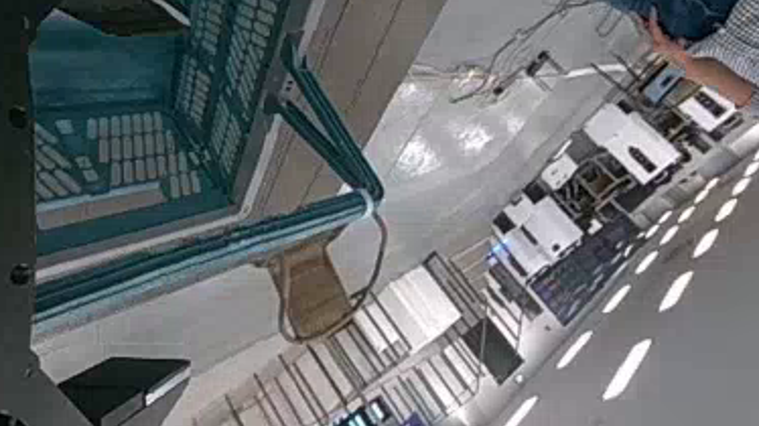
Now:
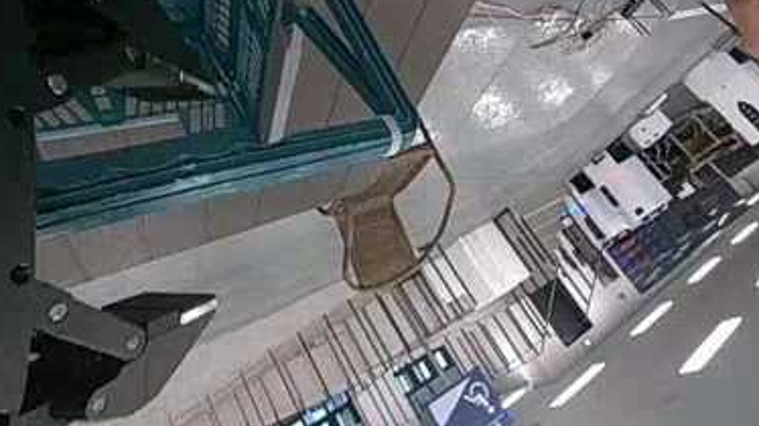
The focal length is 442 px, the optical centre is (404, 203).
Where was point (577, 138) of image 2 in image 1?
[496, 182]
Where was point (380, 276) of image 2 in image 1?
[315, 327]
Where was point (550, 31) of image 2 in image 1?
[467, 87]
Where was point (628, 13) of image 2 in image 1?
[531, 72]
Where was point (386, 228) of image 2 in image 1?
[320, 277]
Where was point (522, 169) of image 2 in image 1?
[448, 213]
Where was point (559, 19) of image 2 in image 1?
[474, 76]
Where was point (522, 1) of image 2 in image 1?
[441, 60]
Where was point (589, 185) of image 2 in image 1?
[510, 225]
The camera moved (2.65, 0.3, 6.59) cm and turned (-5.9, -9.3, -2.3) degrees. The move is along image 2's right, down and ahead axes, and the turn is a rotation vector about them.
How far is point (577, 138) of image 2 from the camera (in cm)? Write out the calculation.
Same point in image 1: (496, 182)
Lens distortion: small
With the camera's turn undone = (496, 182) rotated by (5.9, 9.3, 2.3) degrees = (577, 139)
Shift in y = 139 - 138 = 1 px, too small to triangulate
Estimated depth ~ 490.7 cm
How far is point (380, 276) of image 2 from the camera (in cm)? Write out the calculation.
Same point in image 1: (315, 327)
Lens distortion: small
With the camera's turn undone = (315, 327) rotated by (5.9, 9.3, 2.3) degrees = (385, 275)
Shift in x = 385 - 380 = 5 px, too small to triangulate
Estimated depth ~ 193.8 cm
